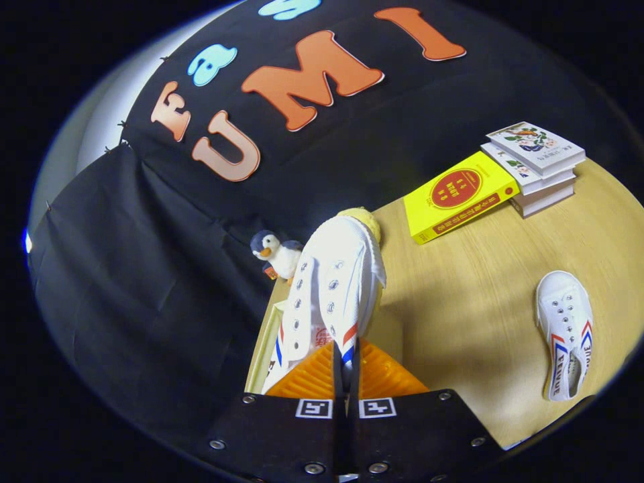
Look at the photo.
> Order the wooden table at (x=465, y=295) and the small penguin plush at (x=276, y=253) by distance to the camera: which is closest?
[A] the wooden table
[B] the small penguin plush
A
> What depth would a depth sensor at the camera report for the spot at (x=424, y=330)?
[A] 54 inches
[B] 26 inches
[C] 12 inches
C
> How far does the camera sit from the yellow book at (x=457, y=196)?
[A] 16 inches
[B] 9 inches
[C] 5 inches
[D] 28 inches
A
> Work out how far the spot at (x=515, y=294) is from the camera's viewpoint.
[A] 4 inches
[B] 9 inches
B
